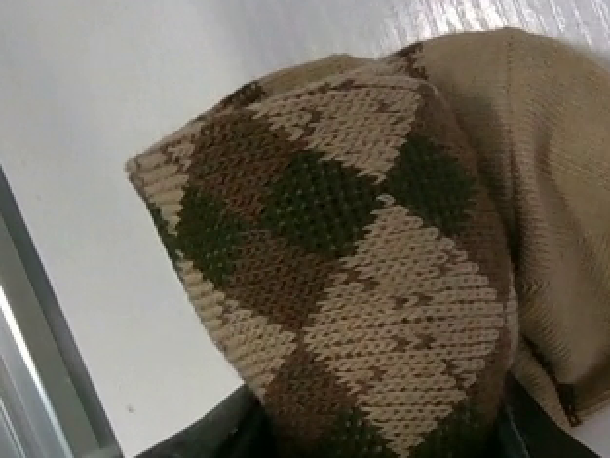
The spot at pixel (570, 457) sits 9.0cm from the camera.
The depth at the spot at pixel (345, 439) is 10.5cm.
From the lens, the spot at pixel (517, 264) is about 12.6cm away.
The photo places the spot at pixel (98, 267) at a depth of 20.3cm.
